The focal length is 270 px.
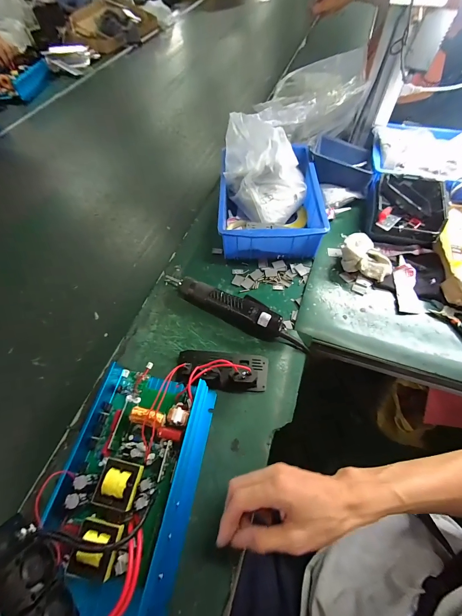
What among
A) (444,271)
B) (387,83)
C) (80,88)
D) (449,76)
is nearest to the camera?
(444,271)

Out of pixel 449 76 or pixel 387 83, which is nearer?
pixel 387 83

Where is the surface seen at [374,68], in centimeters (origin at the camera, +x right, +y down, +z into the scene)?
(28.8, -48.1, 54.0)

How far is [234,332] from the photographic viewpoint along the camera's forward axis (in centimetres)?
46.9

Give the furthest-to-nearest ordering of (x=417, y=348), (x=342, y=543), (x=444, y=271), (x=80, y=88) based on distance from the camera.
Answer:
1. (x=80, y=88)
2. (x=444, y=271)
3. (x=417, y=348)
4. (x=342, y=543)

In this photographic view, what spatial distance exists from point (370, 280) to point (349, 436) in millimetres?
758

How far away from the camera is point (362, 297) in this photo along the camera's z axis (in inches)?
19.51

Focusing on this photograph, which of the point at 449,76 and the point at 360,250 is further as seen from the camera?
the point at 449,76

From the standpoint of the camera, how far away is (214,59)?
1871 millimetres

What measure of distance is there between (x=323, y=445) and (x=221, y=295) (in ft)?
2.786

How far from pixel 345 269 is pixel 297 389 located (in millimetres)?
257

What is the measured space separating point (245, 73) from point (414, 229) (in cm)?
217.9

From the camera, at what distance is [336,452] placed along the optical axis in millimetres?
1000

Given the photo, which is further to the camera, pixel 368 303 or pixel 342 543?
pixel 368 303

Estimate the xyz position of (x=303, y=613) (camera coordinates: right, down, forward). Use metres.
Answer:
(0.094, 0.395, 0.348)

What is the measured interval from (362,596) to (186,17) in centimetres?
254.9

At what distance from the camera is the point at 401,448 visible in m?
0.946

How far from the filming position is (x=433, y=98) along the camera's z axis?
0.863 metres

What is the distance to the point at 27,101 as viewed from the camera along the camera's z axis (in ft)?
3.232

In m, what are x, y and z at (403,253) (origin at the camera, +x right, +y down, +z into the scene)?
(0.339, -0.108, 0.529)

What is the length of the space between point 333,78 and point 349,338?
2.806ft

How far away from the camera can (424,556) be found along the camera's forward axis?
321mm

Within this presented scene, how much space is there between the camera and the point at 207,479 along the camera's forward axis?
357 mm
